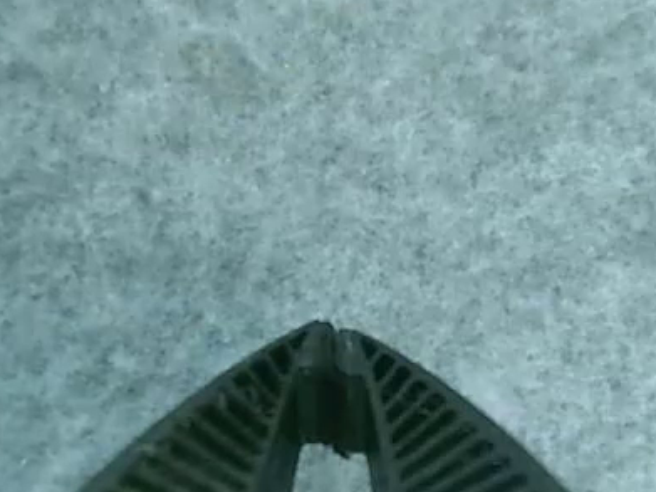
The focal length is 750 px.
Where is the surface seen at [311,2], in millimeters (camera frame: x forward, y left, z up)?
(142, 3, 46)

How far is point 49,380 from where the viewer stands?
0.457ft

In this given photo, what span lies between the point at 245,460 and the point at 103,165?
0.068 meters

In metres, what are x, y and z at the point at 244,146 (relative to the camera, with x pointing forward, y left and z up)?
(0.140, 0.015, 0.018)

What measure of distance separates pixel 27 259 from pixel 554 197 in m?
0.096

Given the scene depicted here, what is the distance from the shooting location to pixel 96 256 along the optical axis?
141 mm

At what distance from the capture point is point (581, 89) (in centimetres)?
13.7

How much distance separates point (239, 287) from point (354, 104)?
40 mm

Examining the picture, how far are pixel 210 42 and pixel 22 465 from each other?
8.2 centimetres

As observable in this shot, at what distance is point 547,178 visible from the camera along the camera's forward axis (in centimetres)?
13.6

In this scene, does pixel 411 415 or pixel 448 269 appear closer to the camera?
pixel 411 415

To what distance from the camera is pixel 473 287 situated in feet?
0.445

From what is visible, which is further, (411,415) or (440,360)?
(440,360)

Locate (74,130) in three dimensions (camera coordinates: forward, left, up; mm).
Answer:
(143, 47, 22)

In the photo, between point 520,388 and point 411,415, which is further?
point 520,388

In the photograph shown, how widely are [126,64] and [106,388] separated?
59 mm

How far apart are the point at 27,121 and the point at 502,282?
0.303ft

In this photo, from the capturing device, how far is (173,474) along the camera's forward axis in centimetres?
9.5

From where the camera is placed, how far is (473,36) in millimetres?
139

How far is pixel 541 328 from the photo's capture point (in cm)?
13.4

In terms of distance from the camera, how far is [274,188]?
0.457 feet
